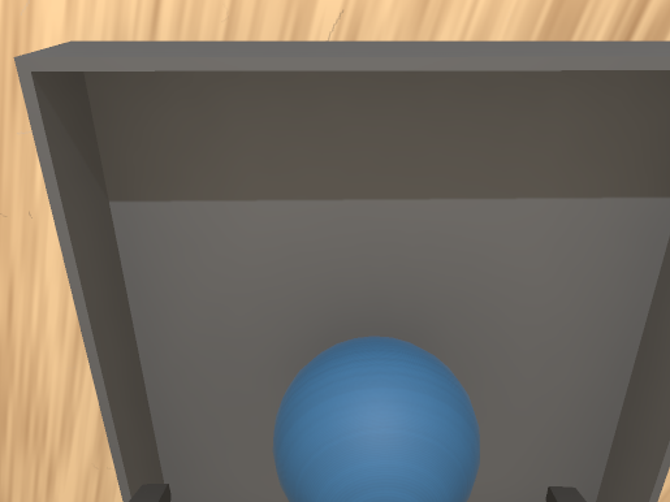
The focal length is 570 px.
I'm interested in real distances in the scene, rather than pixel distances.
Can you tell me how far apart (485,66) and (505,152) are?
0.128 feet

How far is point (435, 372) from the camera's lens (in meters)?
0.147

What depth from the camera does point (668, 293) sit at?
0.165m

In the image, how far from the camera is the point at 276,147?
15.1 cm

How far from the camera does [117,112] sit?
0.147m

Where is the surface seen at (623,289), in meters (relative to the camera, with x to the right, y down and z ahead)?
(0.087, 0.012, 0.171)

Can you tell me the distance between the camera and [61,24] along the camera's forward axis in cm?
14.1

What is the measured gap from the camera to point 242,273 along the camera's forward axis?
0.168 metres

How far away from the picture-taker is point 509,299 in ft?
0.566

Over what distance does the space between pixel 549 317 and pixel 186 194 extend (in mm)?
114

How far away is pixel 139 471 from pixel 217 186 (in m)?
0.094

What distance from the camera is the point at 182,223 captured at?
16.1 centimetres

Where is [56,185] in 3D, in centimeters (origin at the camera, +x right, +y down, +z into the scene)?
(-6.2, -1.5, 12.9)
